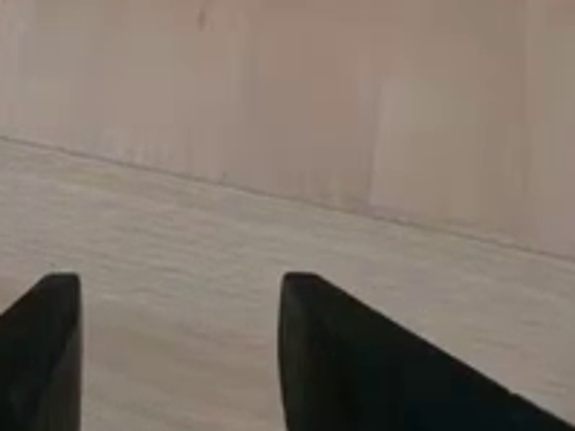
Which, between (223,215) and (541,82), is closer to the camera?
(223,215)

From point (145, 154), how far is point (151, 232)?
0.060m

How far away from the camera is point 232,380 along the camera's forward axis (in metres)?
0.254

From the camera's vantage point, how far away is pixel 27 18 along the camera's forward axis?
0.324 m

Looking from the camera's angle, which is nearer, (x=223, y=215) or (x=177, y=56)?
(x=223, y=215)

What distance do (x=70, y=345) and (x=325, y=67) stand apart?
260 mm

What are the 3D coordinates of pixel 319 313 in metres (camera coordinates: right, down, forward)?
(0.003, 0.010, 0.097)

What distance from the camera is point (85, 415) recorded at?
0.244m

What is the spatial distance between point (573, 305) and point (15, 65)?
0.192m

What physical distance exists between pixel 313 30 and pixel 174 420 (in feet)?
0.513

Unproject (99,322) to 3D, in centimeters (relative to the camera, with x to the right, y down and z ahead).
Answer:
(-5.1, 2.9, 25.2)

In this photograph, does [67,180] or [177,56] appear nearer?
[67,180]

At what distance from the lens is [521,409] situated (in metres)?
0.079

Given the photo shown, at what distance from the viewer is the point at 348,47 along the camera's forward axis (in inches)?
13.41

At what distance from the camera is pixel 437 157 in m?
0.332

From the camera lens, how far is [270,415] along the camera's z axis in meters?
0.252

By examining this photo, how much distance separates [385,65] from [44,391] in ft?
0.920

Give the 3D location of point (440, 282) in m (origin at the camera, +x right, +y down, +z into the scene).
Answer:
(0.040, 0.018, 0.272)

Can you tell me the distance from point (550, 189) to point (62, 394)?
27.6 centimetres

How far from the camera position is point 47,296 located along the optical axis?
96 mm

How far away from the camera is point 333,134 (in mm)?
329
